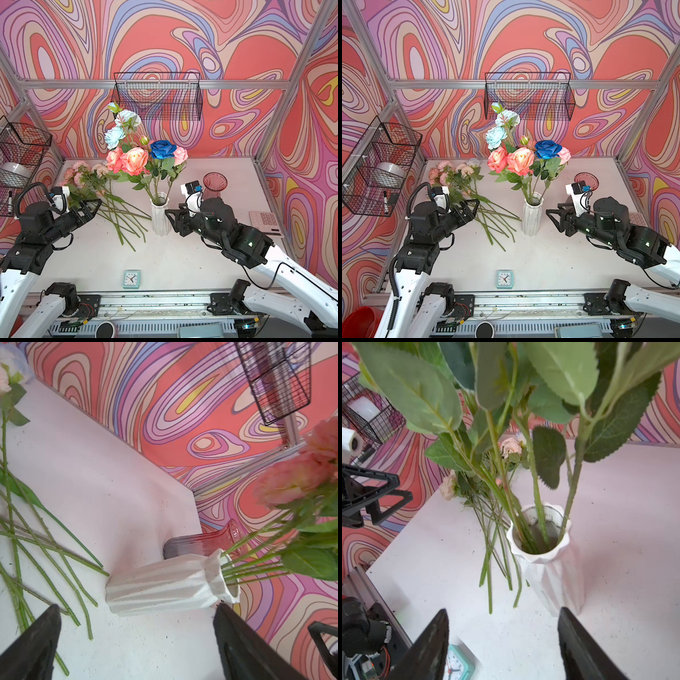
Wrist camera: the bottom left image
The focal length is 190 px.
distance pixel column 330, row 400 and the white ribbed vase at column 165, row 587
824mm
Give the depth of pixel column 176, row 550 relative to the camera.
569mm
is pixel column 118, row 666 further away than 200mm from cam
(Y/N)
Y
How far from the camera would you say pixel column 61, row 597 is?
294mm
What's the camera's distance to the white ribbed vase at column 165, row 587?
303mm
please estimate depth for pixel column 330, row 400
727mm
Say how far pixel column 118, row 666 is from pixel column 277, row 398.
771mm
